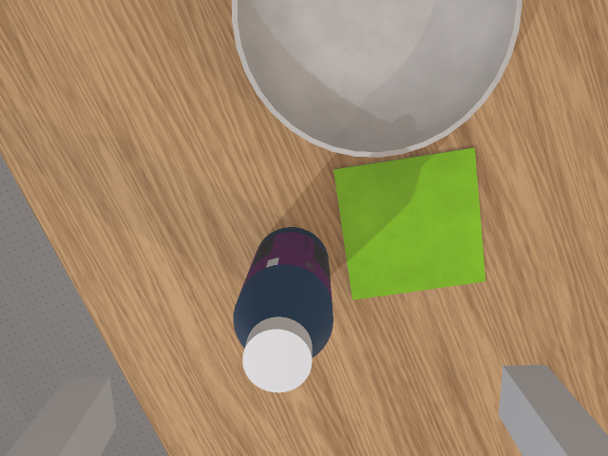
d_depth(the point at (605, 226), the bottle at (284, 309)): 0.110 m
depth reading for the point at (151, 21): 0.328 m
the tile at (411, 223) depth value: 0.352 m
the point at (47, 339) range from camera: 1.272 m
